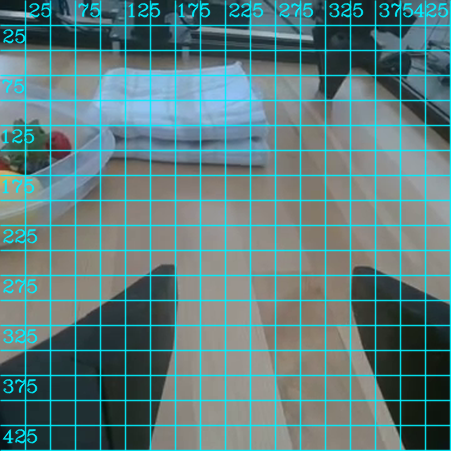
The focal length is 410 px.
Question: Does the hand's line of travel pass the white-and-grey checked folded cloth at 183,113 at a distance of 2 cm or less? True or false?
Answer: false

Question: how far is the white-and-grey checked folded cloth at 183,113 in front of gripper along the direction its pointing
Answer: 29.5 cm

